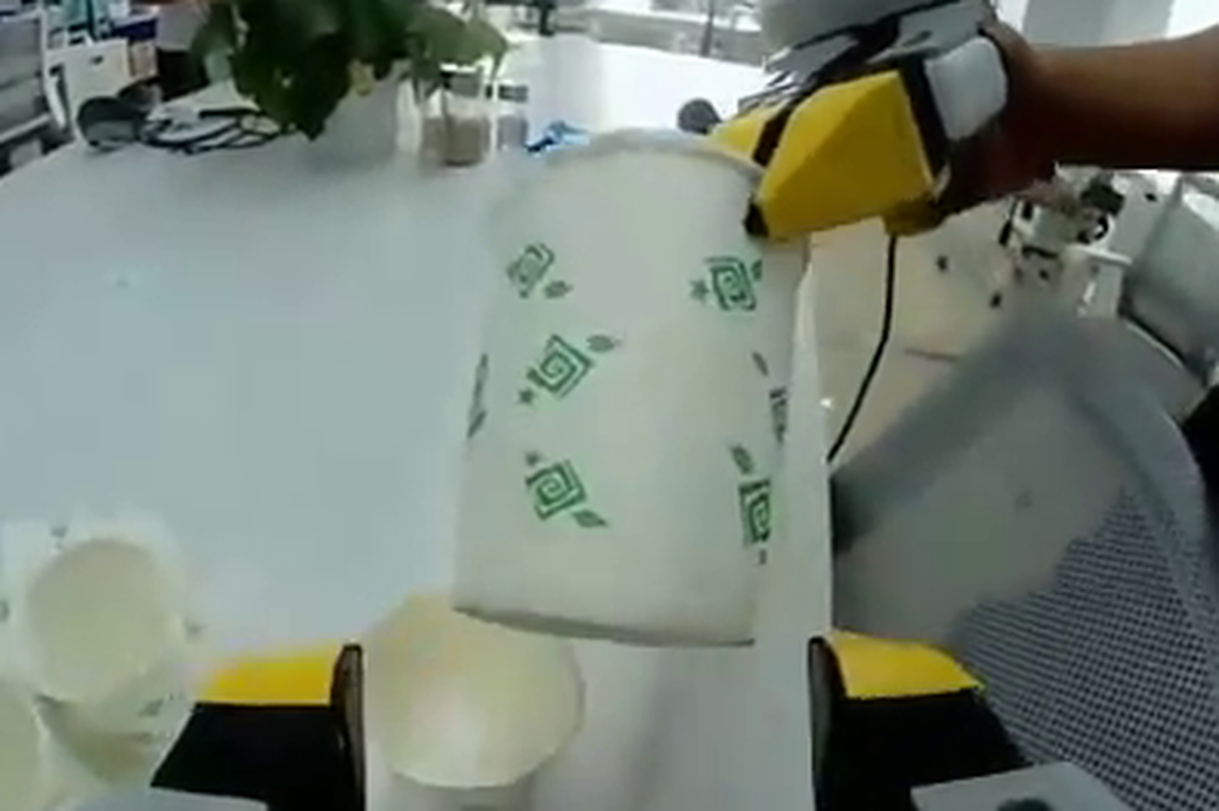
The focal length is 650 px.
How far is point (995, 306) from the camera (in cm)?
236.9
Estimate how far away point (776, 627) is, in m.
0.294
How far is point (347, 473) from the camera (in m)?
0.355
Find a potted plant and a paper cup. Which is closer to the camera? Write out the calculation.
Potted plant: pixel (313, 32), depth ≈ 60.5 cm
Paper cup: pixel (631, 405), depth ≈ 10.0 cm
Depths: 10.0 < 60.5
Closer: paper cup
